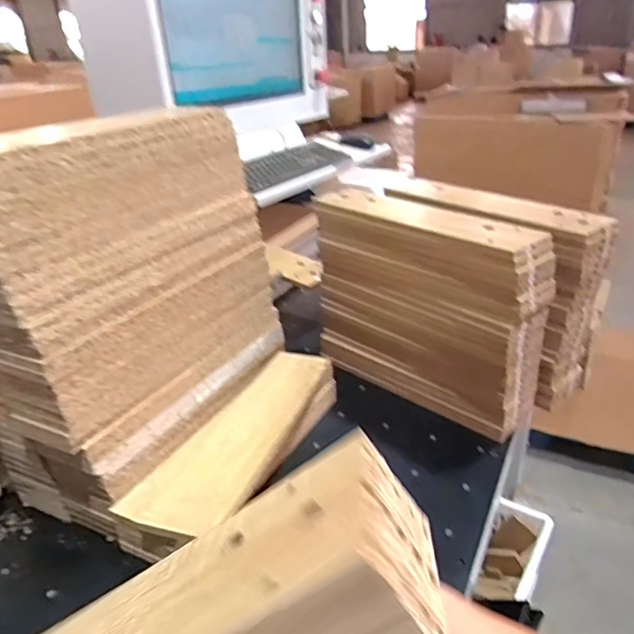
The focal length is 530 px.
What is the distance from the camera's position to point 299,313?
1.159 metres

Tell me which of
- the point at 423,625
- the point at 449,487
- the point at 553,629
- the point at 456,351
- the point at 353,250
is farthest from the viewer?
the point at 553,629

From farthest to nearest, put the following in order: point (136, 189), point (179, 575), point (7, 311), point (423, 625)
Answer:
point (136, 189) > point (7, 311) > point (179, 575) > point (423, 625)

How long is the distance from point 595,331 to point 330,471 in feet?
6.959

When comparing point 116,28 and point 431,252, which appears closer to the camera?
point 431,252

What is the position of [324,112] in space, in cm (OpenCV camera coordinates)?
(2.6, -55.7, 152.2)

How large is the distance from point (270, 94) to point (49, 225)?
964 millimetres

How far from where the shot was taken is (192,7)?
3.662 feet

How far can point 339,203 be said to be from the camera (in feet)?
2.778

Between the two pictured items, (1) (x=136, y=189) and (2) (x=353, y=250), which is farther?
(2) (x=353, y=250)

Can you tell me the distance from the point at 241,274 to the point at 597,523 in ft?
5.411

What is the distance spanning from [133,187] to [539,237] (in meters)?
0.474

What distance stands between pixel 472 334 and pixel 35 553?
1.980 ft

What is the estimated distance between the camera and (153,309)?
0.639 meters

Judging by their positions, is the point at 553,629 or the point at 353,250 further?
the point at 553,629

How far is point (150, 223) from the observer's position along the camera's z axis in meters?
0.630

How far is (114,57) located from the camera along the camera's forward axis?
3.655 feet

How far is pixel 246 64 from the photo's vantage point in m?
1.276

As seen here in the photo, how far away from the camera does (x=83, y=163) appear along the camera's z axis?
551 millimetres

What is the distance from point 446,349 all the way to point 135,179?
458 millimetres

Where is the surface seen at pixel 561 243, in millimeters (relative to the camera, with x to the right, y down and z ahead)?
(318, -95, 680)

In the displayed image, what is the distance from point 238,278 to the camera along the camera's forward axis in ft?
2.529

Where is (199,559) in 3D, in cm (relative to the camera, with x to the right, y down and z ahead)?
(-5.7, 11.9, 25.8)
